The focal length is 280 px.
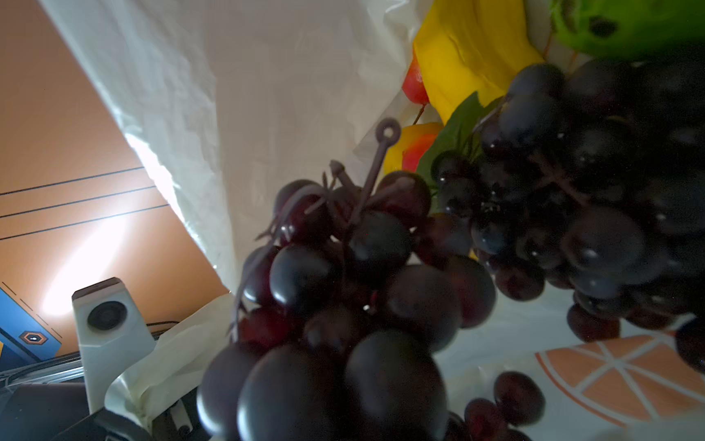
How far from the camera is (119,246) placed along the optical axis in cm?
50.0

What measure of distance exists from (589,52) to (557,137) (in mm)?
25

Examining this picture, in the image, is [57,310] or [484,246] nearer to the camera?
[484,246]

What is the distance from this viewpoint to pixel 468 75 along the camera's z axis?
0.150 metres

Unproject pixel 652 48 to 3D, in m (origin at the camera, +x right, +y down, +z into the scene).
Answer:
(0.085, -0.046, 0.081)

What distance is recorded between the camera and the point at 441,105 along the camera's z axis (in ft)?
0.600

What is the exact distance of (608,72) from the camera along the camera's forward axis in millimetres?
89

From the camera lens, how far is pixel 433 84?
17.6cm

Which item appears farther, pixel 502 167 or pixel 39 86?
pixel 39 86

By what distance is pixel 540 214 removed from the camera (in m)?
0.118

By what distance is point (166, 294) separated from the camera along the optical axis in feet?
1.920

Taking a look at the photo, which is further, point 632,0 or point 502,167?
point 502,167

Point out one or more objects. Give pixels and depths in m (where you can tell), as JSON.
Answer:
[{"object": "green ball", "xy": [642, 8], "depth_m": 0.073}, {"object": "red-orange fruit", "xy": [415, 83]}]

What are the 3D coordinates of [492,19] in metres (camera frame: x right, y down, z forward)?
(0.077, -0.105, 0.153)

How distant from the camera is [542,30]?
0.156 metres

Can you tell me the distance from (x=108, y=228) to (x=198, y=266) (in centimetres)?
16.8

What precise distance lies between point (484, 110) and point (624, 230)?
69 millimetres

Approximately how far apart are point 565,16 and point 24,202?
0.689 metres
